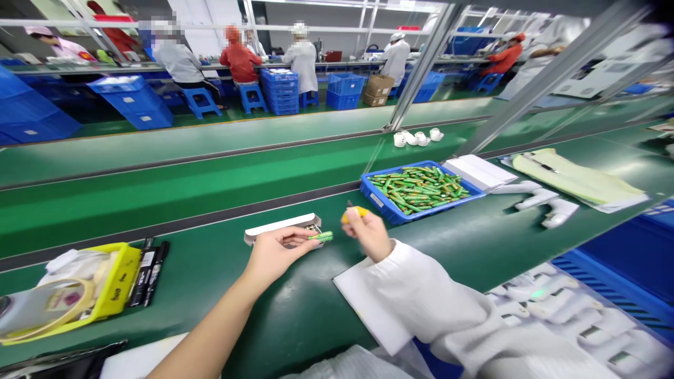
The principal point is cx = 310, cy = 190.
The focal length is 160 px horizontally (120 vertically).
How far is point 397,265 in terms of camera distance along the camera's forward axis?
237 millimetres

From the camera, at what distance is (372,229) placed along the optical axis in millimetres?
257

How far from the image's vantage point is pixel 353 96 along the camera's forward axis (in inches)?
110.30

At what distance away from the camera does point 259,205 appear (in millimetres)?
427

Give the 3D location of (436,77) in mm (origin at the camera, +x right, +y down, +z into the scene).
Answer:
(2363, -2827, 3095)

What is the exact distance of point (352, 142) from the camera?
0.800 m

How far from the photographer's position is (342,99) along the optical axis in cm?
287.2

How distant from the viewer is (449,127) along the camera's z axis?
819 millimetres

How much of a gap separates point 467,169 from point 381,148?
0.469m

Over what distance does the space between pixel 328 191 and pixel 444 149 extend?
682 mm

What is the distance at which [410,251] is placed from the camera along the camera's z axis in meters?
0.257

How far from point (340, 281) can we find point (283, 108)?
3.256m

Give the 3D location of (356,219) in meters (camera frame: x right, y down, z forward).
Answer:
(0.074, 0.064, 0.268)

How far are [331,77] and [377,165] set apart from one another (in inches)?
116.24

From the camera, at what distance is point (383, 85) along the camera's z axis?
9.874ft

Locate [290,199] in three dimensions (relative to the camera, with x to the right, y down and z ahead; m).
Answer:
(-0.054, 0.035, 0.446)

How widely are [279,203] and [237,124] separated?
0.655m
